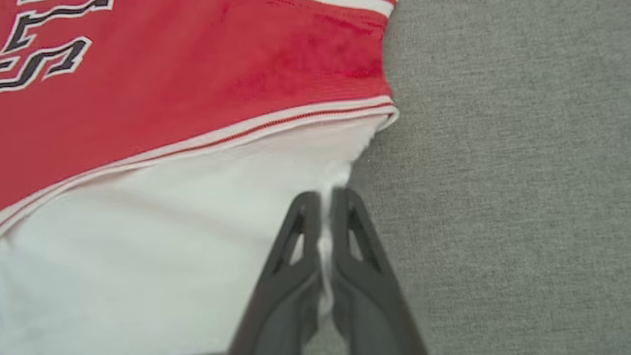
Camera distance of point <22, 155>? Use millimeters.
Its depth is about 201mm.
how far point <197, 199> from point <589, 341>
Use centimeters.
I get 15.6cm.
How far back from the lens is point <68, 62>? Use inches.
It's 8.6in away.
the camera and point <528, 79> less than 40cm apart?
Yes
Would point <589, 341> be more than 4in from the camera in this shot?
Yes
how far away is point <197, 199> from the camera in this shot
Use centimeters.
Estimated at 17.0cm.
